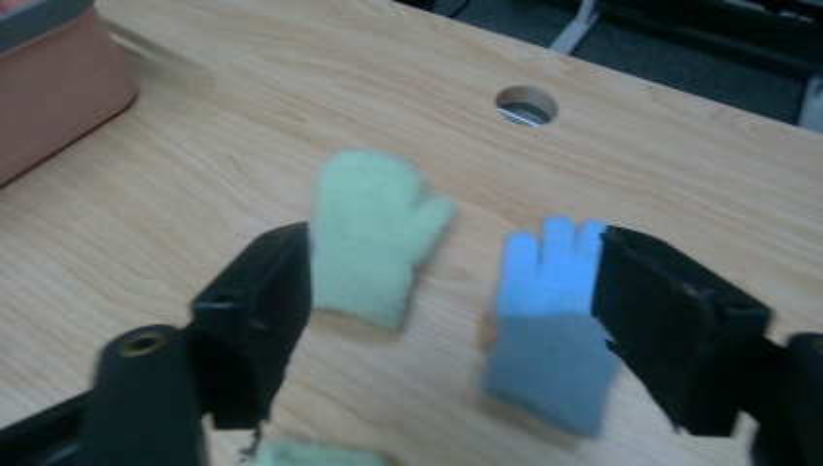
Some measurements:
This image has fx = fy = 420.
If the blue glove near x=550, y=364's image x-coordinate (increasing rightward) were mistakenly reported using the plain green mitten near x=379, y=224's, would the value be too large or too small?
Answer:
Too small.
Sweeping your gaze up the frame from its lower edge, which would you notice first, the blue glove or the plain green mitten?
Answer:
The blue glove.
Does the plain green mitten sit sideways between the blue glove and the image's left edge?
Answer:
Yes.
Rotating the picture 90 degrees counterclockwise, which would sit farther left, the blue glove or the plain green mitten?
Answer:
The plain green mitten.
